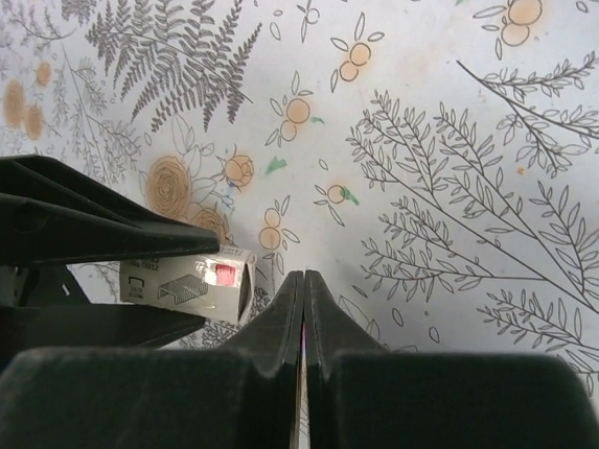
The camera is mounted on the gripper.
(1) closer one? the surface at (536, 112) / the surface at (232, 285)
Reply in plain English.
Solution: The surface at (536, 112) is in front.
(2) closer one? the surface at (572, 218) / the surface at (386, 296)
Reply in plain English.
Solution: The surface at (572, 218) is in front.
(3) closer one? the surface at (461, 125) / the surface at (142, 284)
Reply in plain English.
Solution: The surface at (461, 125) is in front.
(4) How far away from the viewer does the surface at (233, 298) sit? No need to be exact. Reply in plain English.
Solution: It's about 17 centimeters away.
